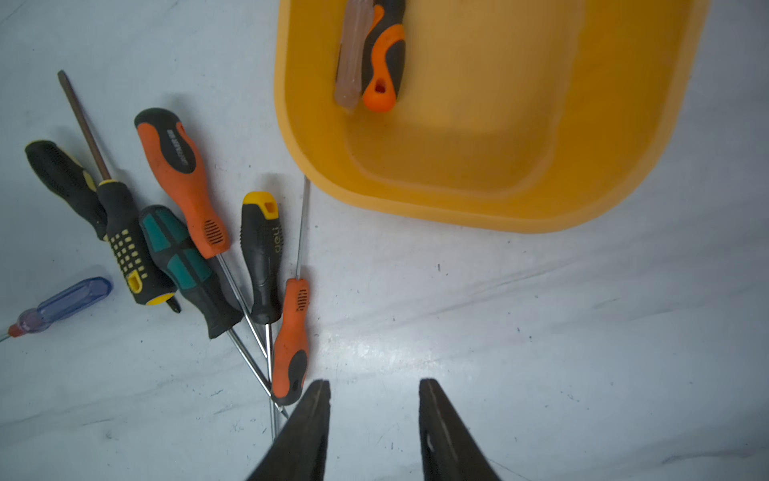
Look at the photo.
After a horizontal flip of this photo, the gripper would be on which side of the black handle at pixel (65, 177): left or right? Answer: Left
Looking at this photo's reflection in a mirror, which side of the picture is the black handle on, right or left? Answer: Right
